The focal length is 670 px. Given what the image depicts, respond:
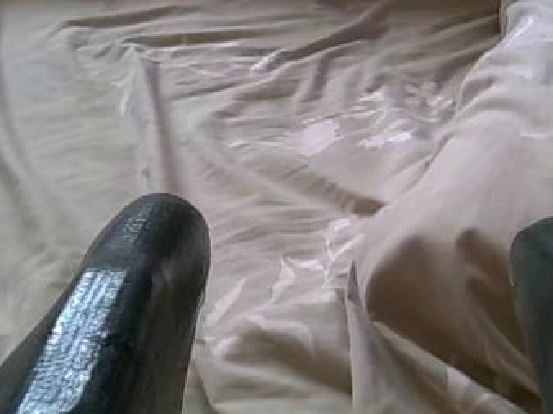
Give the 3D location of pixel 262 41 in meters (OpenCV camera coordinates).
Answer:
(-0.016, -0.187, 0.752)

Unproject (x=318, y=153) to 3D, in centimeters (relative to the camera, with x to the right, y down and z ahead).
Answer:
(3.7, -4.6, 57.9)

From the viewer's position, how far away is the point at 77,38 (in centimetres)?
76.9

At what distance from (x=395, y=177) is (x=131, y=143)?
0.239 metres

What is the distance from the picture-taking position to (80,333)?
6.5 cm

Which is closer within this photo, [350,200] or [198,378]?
[198,378]

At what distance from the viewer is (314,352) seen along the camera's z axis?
0.387 metres

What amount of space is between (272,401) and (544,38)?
354 mm

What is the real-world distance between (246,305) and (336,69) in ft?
1.163

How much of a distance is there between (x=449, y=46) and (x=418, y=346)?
0.457 metres

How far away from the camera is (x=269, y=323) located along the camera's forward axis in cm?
40.5

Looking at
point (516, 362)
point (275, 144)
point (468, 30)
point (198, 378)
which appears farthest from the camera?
point (468, 30)

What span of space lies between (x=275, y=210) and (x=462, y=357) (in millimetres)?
208

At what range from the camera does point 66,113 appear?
0.645 m

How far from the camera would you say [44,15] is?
821mm

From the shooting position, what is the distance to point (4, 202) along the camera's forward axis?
0.541 m

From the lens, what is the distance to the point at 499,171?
0.375m

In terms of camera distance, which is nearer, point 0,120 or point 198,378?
point 198,378

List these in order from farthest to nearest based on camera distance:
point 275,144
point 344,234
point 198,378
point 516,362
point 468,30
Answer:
1. point 468,30
2. point 275,144
3. point 344,234
4. point 198,378
5. point 516,362

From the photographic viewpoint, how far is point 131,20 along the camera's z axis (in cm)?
79.7

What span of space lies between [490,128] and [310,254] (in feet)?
0.494

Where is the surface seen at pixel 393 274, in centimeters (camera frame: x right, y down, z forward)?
(6.6, 3.8, 36.8)
